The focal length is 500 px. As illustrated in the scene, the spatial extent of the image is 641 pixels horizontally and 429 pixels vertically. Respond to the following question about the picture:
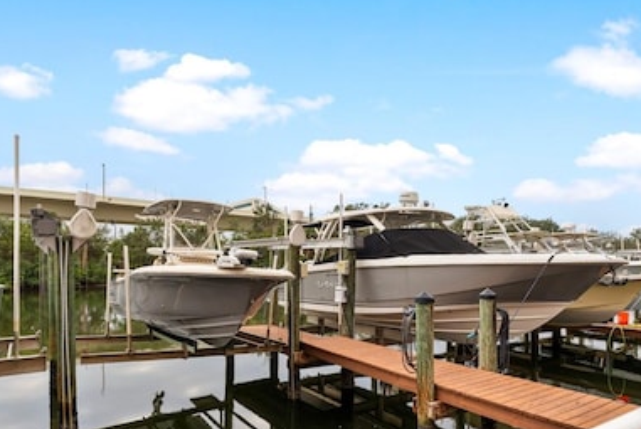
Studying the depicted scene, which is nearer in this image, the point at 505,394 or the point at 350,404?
the point at 505,394

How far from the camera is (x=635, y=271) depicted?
13.1 meters

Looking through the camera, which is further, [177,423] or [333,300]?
[333,300]

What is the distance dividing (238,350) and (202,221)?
2486 mm

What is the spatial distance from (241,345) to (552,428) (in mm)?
4873

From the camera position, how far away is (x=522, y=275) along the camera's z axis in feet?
24.3

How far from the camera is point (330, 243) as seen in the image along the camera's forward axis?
8.55 meters

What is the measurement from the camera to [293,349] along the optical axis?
735 cm

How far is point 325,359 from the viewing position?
7.07 m

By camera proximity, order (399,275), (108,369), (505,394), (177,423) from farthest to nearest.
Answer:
1. (108,369)
2. (399,275)
3. (177,423)
4. (505,394)

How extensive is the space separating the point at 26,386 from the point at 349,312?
5934 mm

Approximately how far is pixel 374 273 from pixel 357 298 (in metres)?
0.77

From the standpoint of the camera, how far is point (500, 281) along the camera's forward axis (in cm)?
747

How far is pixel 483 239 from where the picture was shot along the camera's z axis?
10162 mm

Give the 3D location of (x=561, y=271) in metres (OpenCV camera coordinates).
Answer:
(3.65, 0.89, 7.50)

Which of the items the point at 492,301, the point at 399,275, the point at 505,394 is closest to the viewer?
the point at 505,394

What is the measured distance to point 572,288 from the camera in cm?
771

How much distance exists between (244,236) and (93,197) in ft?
85.4

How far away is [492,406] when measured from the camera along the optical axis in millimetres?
4323

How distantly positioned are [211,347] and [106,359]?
58.9 inches

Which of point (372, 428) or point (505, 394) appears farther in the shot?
point (372, 428)

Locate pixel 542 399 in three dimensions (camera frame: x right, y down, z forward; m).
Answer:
(1.99, 1.67, 4.32)

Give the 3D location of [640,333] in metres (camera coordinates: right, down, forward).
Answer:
(6.22, 2.34, 9.46)
